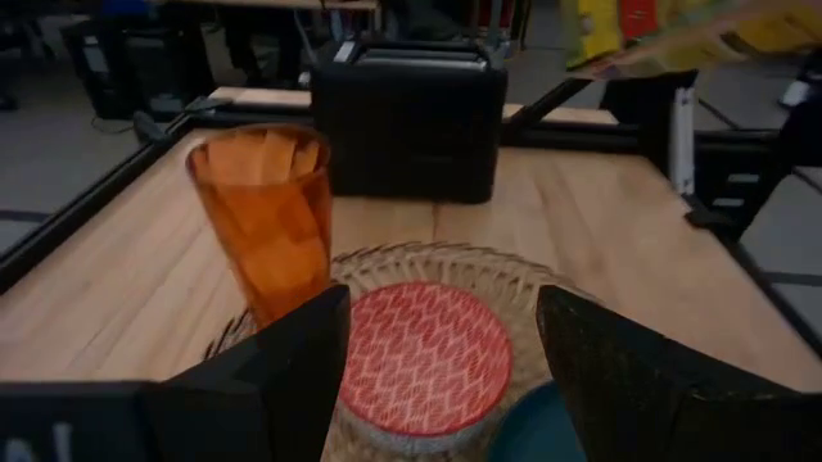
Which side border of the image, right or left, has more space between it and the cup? right
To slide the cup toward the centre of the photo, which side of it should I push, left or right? left
